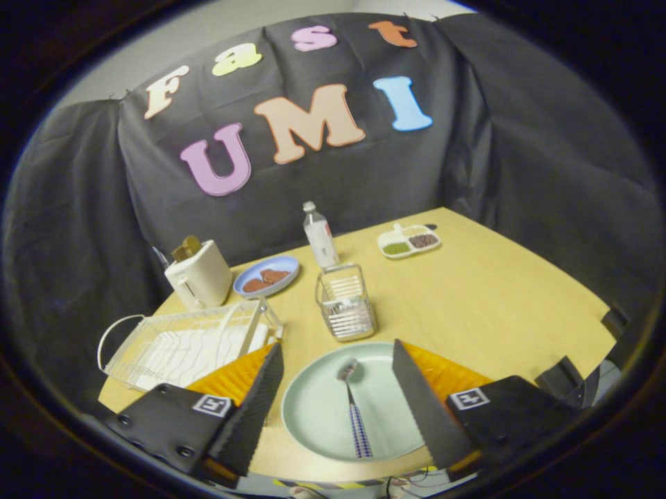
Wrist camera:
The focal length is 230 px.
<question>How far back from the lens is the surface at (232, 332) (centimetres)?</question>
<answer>44.1</answer>
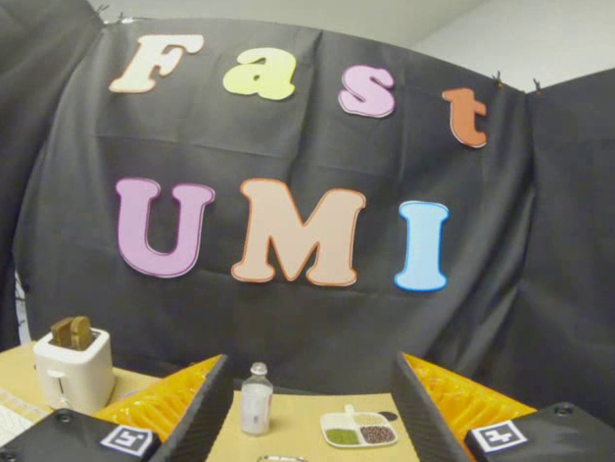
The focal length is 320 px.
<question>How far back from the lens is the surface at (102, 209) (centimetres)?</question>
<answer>86.0</answer>
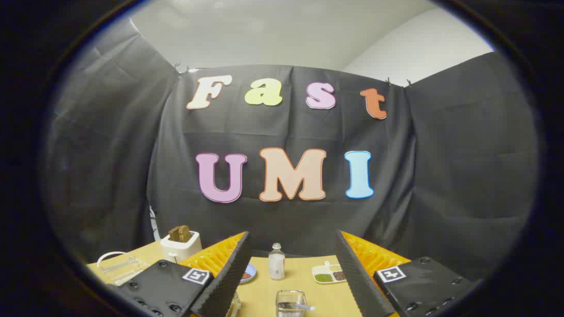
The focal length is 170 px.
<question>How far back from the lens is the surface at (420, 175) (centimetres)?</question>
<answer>84.8</answer>
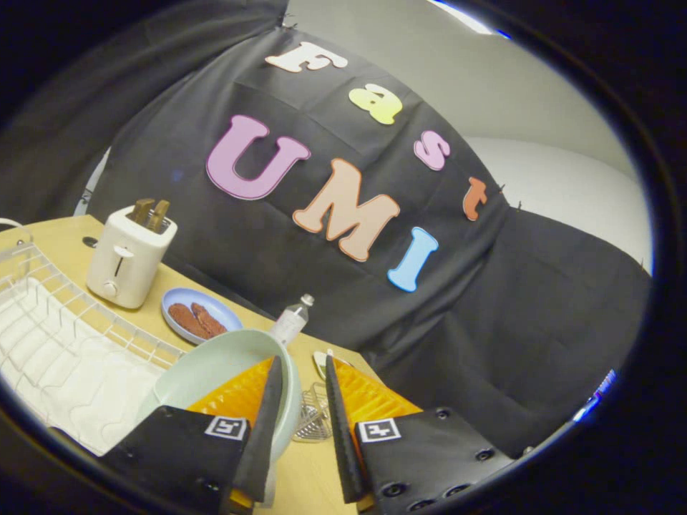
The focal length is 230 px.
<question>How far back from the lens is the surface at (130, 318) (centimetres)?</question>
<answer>29.1</answer>
